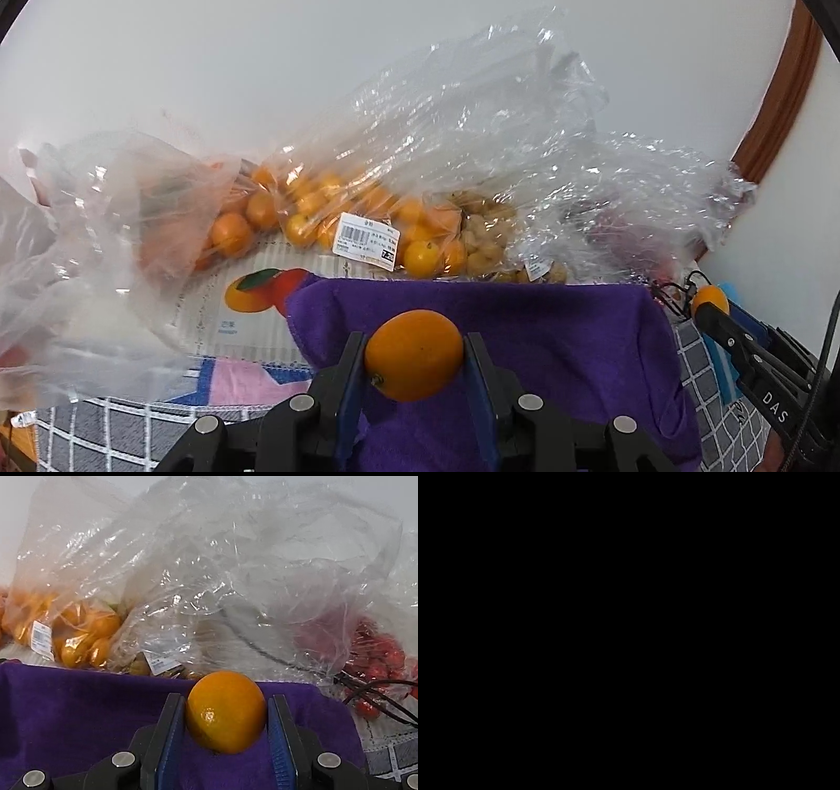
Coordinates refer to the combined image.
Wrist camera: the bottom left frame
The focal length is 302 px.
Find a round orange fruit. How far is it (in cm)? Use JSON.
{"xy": [227, 710], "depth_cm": 10.8}
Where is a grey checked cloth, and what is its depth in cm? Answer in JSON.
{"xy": [416, 754], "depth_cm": 20.6}
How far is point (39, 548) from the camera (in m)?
0.268
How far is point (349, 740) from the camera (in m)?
0.206
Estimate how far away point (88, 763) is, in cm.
22.0
